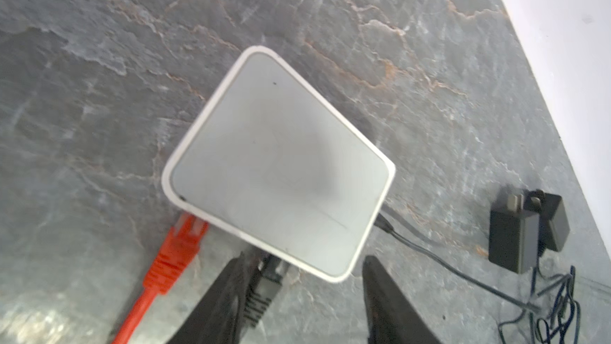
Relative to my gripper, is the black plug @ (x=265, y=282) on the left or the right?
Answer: left
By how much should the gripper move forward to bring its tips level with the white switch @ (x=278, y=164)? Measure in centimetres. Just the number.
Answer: 3.3
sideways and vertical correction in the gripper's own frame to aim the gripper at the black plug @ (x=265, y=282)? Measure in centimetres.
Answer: left: 1.5; down: 2.5
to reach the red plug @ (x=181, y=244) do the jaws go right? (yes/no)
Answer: no
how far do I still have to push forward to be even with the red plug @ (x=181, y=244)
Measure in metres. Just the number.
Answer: 0.009
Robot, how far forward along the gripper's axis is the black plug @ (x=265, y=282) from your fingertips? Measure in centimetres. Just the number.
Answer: 1.4
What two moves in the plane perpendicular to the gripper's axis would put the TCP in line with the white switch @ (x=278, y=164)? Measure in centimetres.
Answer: left: 0.8; up: 2.8
